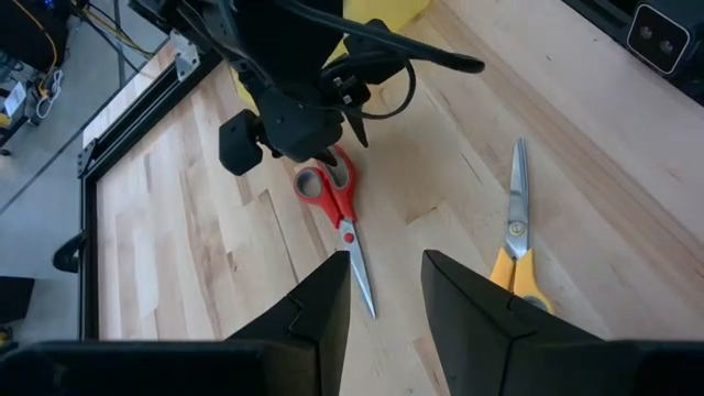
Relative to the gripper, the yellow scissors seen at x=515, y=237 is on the right.
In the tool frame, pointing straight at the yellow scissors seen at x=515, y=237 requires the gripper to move down.
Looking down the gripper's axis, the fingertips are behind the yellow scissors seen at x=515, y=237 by 161 mm.
